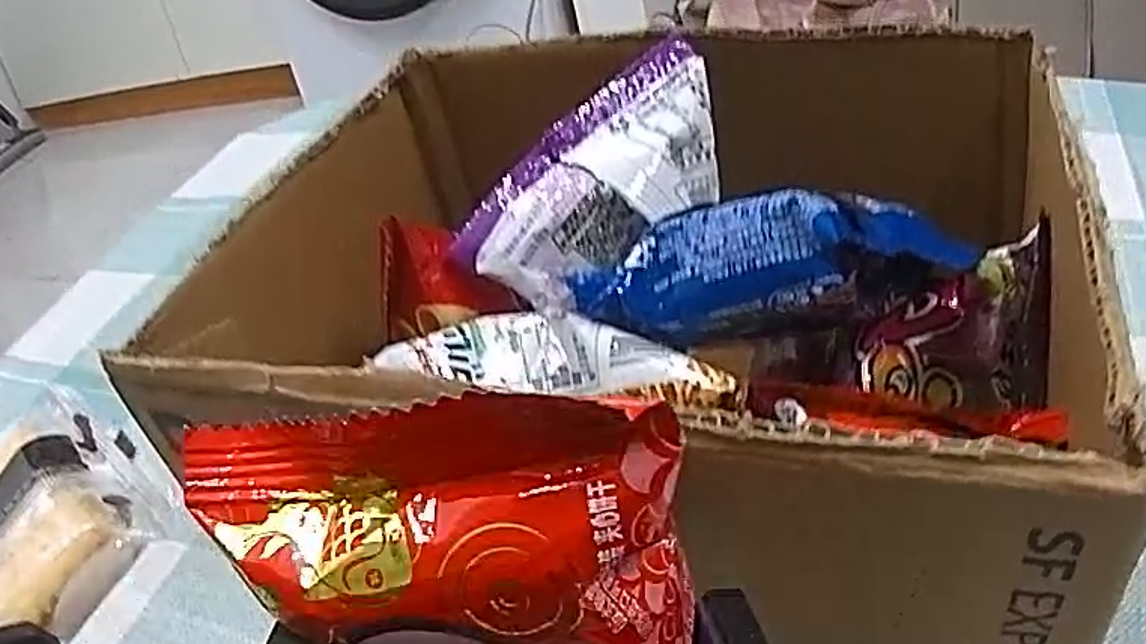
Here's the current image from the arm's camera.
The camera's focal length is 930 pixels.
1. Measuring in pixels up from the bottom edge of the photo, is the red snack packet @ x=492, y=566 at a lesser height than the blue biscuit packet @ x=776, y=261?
Yes
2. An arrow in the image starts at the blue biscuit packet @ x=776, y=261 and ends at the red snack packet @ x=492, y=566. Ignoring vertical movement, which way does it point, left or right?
Left
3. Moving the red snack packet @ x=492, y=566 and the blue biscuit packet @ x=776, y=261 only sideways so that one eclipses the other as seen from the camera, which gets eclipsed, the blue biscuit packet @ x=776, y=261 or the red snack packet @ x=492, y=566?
The blue biscuit packet
